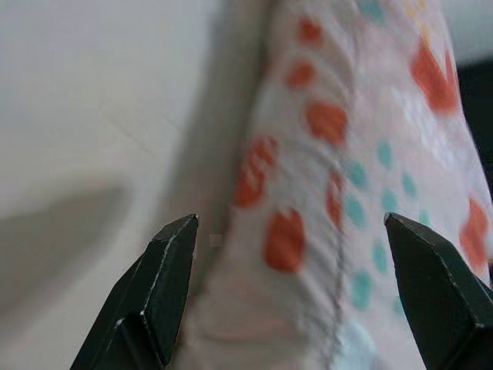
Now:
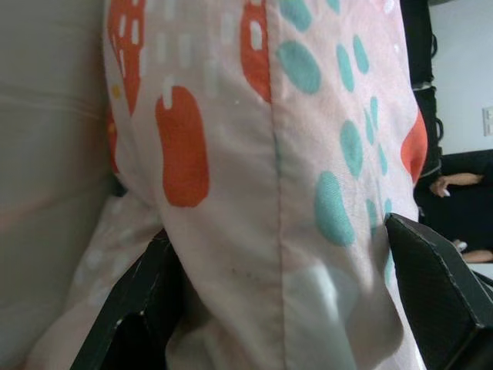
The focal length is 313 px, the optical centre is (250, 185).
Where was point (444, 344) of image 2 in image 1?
on the gripper
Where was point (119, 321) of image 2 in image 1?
on the gripper
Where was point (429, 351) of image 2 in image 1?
on the gripper
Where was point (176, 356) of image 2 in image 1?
out of view
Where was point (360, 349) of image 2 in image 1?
out of view
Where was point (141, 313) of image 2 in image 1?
on the gripper
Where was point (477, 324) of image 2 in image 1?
on the gripper
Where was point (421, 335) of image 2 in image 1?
on the gripper
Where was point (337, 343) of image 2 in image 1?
out of view
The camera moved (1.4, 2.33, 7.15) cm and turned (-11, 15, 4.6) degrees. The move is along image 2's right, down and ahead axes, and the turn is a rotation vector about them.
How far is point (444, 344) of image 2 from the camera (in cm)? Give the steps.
In image 1: it moves with the camera, so can't triangulate
Depth by eye ≈ 7.0 cm
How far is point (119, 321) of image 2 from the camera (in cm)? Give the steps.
In image 1: it moves with the camera, so can't triangulate
Depth by eye ≈ 6.3 cm
